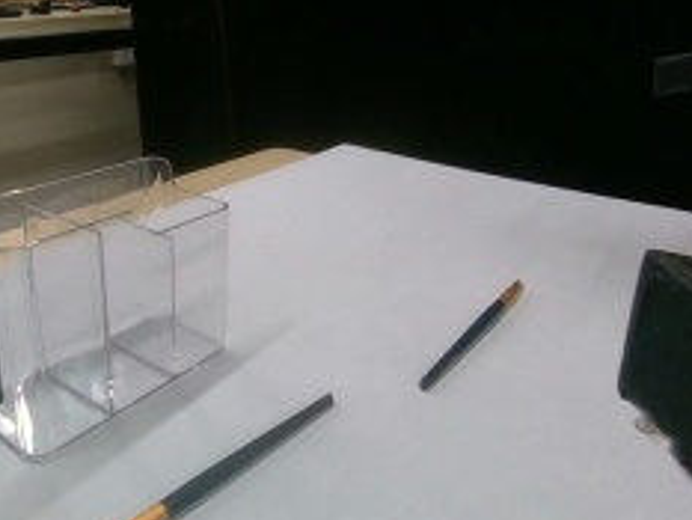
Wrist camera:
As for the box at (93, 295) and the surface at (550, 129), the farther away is the surface at (550, 129).
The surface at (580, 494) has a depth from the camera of 288 millimeters.
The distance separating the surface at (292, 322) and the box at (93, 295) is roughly 154 millimeters.
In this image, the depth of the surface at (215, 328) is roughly 345 millimeters.
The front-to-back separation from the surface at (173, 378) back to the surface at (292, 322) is 69 millimeters.
